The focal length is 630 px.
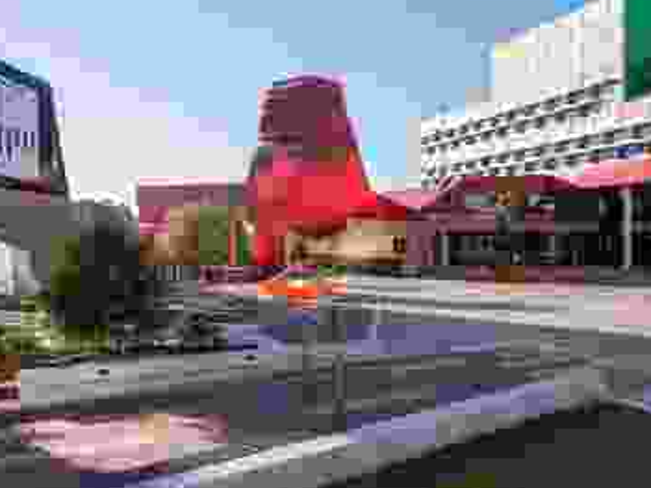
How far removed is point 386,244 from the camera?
50349mm

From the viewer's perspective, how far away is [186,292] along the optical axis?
3559 cm

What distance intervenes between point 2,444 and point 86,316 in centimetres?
481

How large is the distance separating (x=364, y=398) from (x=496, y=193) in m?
41.2

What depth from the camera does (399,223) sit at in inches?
2035

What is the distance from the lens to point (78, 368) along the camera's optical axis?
11.6 meters

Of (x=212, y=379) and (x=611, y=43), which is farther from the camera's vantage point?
(x=611, y=43)

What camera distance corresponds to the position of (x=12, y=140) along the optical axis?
71.3 ft

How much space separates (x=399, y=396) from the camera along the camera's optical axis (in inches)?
408

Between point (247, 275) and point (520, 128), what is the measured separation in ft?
148

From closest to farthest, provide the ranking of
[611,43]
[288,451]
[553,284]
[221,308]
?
[288,451]
[221,308]
[553,284]
[611,43]

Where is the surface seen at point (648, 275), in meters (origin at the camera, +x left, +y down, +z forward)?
(-23.98, 2.23, 42.95)

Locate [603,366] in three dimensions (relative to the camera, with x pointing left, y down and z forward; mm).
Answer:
(-5892, 2587, 12289)

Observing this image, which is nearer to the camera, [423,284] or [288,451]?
[288,451]

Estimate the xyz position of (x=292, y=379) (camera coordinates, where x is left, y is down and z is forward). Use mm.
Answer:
(574, 2626, 12276)

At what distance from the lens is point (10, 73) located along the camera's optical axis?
21.8 metres

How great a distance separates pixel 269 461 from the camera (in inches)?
242

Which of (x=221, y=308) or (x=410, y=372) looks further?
(x=221, y=308)

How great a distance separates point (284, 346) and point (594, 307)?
1555cm

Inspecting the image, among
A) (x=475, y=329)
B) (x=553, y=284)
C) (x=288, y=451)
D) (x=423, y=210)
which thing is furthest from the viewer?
(x=423, y=210)

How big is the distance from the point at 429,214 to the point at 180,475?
44.0m

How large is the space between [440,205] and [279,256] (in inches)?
519

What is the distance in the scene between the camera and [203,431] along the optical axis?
868 centimetres
